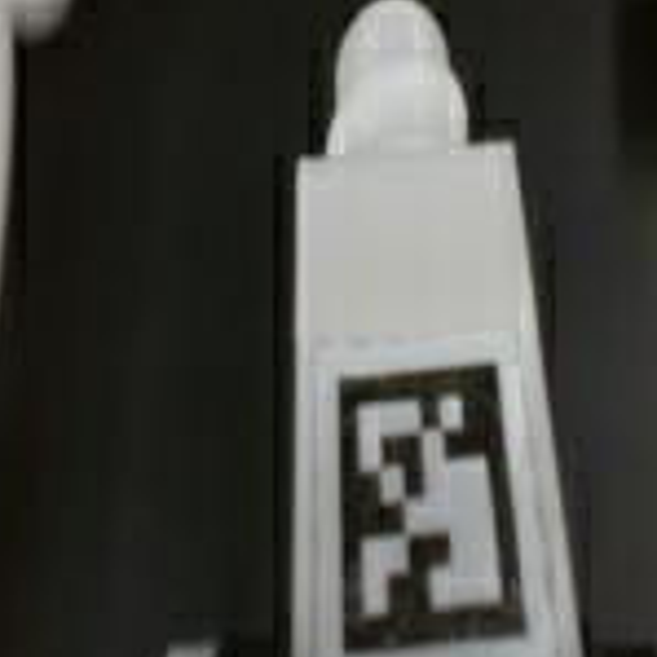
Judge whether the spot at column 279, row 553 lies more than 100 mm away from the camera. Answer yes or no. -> yes
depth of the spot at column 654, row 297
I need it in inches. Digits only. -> 7.0
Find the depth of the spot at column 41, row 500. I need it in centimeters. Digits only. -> 17.5
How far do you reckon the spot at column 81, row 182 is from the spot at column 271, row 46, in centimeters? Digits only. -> 5.2
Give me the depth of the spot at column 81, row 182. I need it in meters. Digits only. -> 0.183
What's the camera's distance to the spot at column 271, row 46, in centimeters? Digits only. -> 18.7
